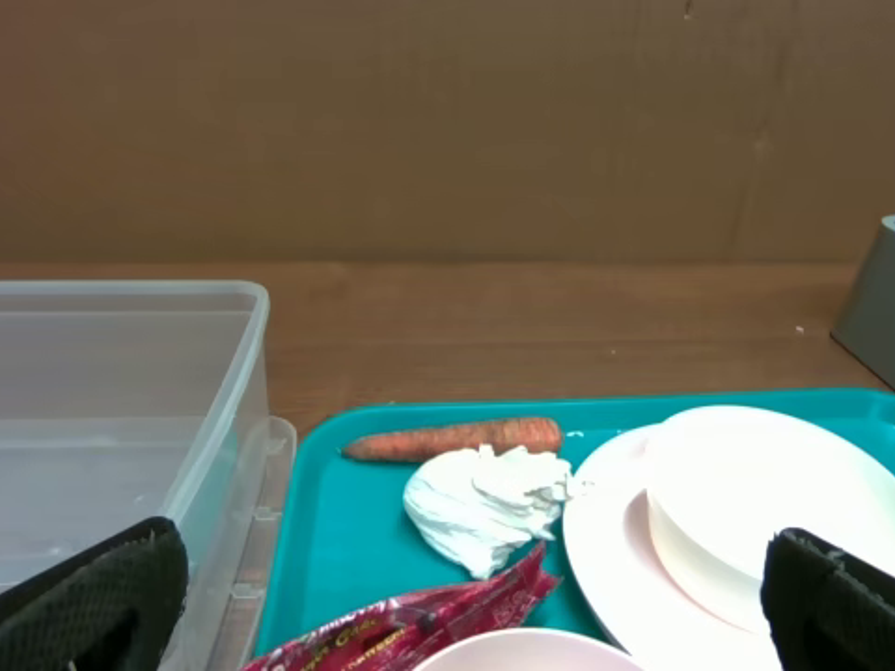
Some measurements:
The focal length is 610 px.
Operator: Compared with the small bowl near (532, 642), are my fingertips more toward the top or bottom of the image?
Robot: top
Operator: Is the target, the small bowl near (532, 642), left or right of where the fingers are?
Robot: right
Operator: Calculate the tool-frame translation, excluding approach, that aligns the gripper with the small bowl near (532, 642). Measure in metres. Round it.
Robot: 0.02 m to the right, then 0.12 m down
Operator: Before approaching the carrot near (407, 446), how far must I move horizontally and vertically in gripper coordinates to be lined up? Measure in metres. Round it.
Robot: 0.04 m to the left, then 0.14 m down
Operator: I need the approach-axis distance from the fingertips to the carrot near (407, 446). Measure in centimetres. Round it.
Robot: ~21 cm
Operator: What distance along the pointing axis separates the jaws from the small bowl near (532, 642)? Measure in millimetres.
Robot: ~73 mm
